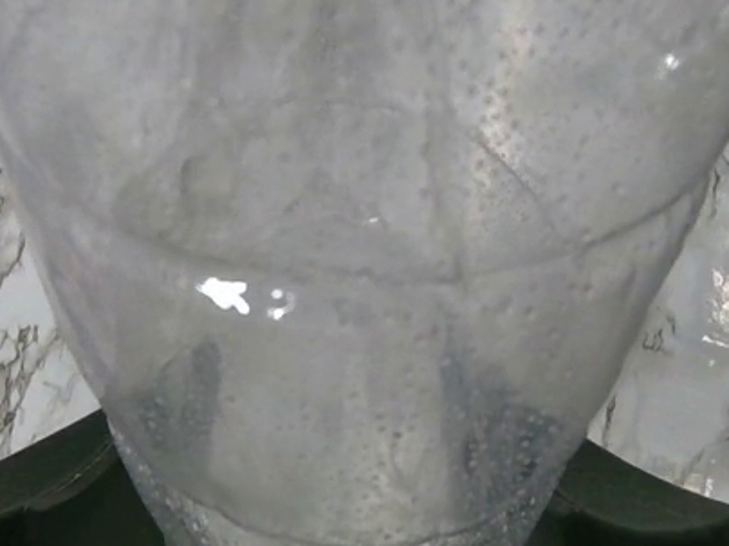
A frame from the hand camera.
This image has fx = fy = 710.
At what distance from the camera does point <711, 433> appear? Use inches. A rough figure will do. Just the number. 11
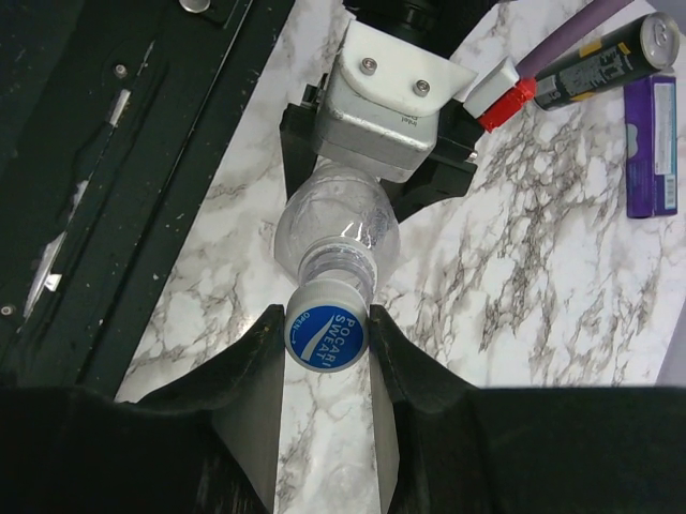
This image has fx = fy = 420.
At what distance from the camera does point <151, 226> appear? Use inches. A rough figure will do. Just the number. 16
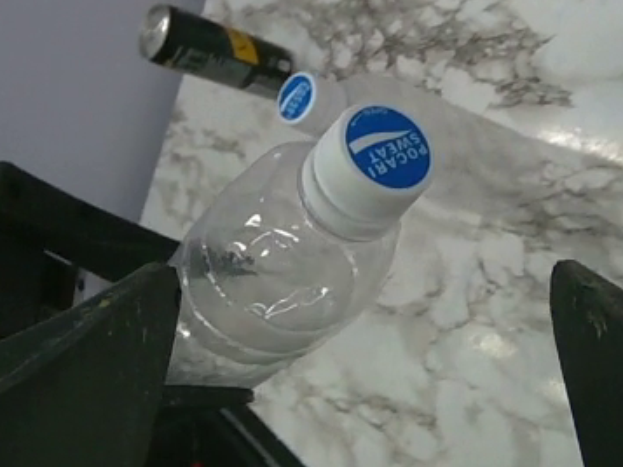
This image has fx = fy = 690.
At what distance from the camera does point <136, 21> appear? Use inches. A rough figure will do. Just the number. 34
